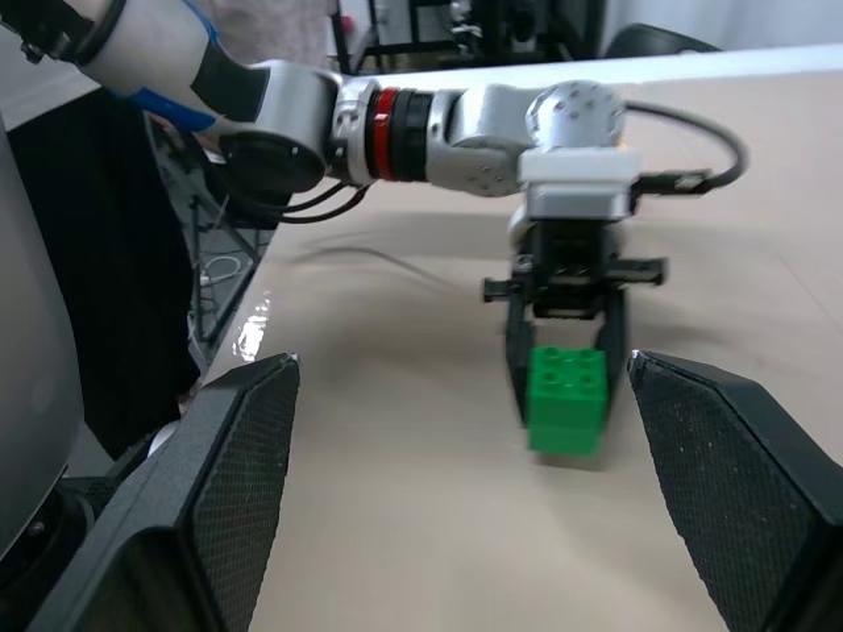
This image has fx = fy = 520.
The distance between the lens and the green cube seen at (x=567, y=387) is 0.23 meters.
The breadth of the green cube seen at (x=567, y=387) is about 0.03 meters.
The estimate for the length of the green cube seen at (x=567, y=387) is 0.05 meters.
